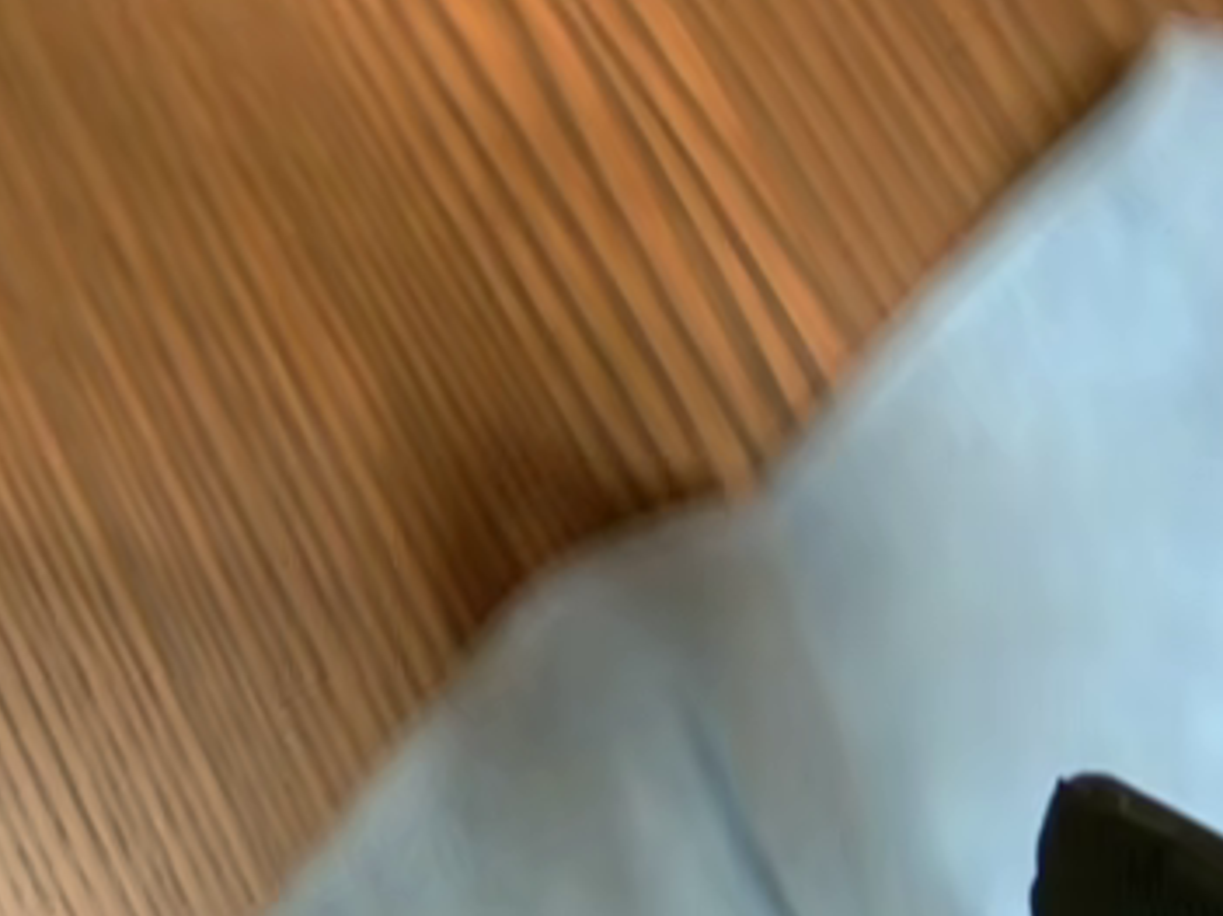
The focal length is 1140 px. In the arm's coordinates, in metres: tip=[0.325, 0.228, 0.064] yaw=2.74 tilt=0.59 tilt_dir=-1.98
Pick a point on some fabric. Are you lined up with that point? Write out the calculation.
Fabric: at (1172, 541)
Spot straight below the gripper: (495, 711)
Gap right in the image ≈ 0.100 m
Gap up in the image ≈ 0.025 m
Image right, in the arm's axes = (cos(yaw), sin(yaw)) = (cos(2.74), sin(2.74)) = (-0.920, 0.391)
Image up, in the arm's axes = (-sin(yaw), cos(yaw)) = (-0.391, -0.920)
Move = gap right × image right + gap up × image up = 0.100 × (-0.920, 0.391) + 0.025 × (-0.391, -0.920) = (-0.102, 0.016) m
Goal = tip + move = (0.325, 0.228) + (-0.102, 0.016) = (0.223, 0.244) m
Length of the move = √((-0.102)² + 0.016²) = 0.103 m
Lined up (within 0.02 m)? 0.103 ≥ 0.02, so no
